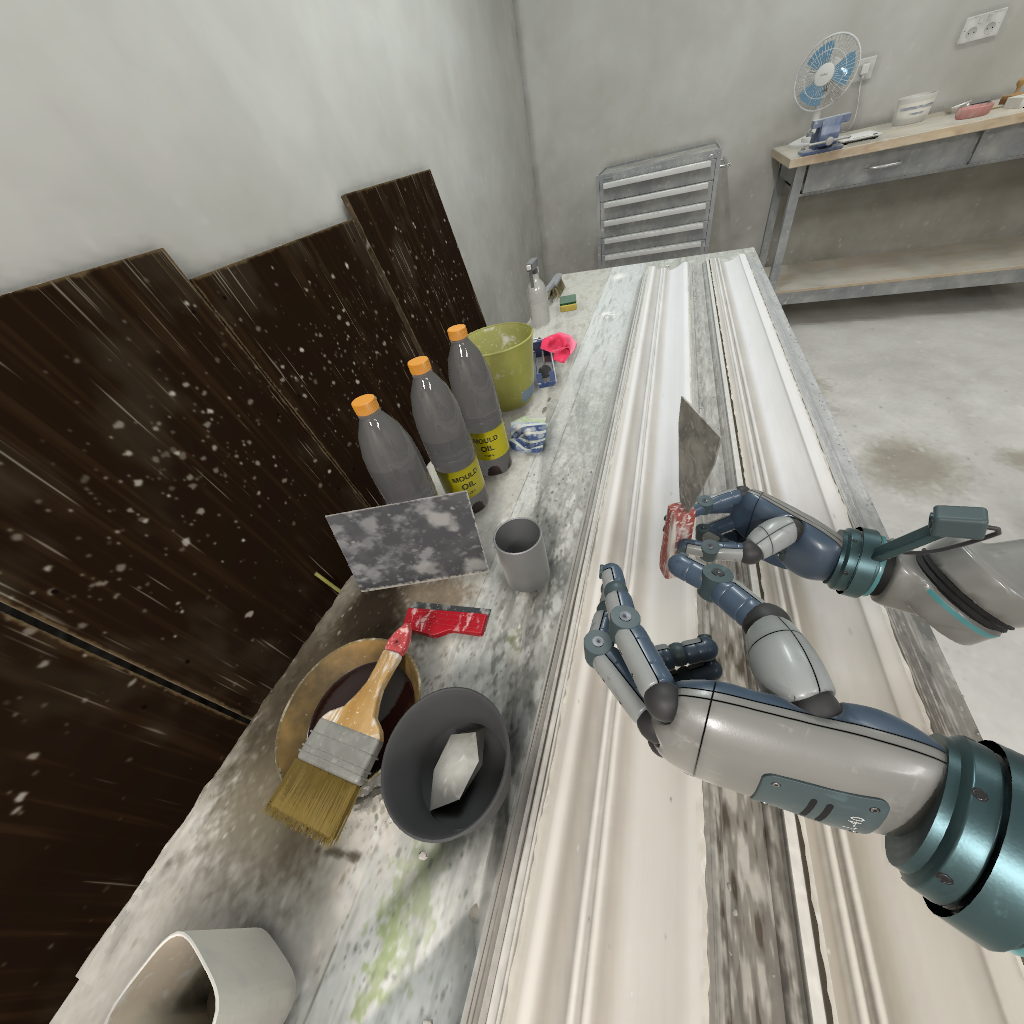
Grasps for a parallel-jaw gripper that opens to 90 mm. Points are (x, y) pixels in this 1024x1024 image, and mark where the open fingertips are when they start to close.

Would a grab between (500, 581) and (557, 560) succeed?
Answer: No

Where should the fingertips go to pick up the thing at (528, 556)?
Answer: [[497, 570], [553, 551]]

